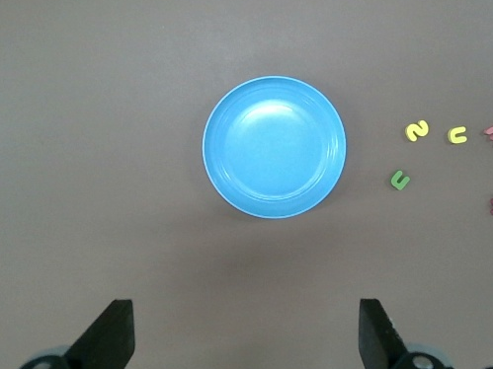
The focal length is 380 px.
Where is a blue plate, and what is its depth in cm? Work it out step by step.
Pixel: (274, 138)
Edges: (203, 147), (345, 147)
Apparent span = 345 - 203 = 142 px
Real span ≈ 19.7 cm
Depth = focal length * real span / apparent span = 380 * 19.7 / 142 = 52.7 cm
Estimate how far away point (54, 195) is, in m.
0.547
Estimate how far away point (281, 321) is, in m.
0.587
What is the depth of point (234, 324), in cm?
58.4
